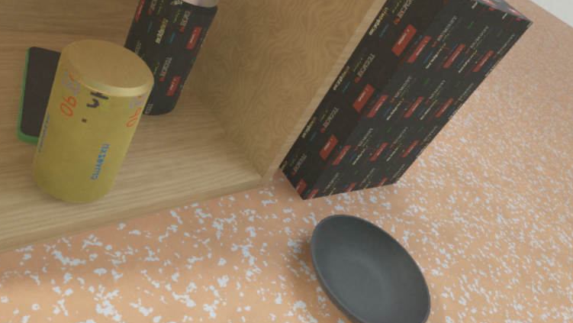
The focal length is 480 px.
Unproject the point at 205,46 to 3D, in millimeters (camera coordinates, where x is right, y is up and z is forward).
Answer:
(-97, 138, 579)

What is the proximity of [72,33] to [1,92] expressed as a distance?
0.148 m

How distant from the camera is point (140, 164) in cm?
47.0

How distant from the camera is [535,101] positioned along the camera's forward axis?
157.3cm

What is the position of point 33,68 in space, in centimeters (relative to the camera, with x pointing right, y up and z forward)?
(-25.4, 9.3, 48.4)

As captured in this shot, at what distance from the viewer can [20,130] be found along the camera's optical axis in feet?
1.374

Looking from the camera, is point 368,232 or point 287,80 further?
point 368,232

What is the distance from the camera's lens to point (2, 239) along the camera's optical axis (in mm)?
350

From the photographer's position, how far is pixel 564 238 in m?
0.871

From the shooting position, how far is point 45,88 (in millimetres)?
472

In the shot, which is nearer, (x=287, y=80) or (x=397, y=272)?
(x=287, y=80)

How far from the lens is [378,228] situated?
0.554 meters

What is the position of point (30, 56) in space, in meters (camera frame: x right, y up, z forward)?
(-0.263, 0.108, 0.496)

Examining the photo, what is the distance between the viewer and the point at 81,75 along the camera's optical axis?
32.9 cm

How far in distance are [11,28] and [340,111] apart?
1.206ft

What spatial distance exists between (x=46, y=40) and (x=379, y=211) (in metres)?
0.454

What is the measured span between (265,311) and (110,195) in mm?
173

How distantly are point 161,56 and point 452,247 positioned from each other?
45.8 cm

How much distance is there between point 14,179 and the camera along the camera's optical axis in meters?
0.391

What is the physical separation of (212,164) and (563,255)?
2.120ft
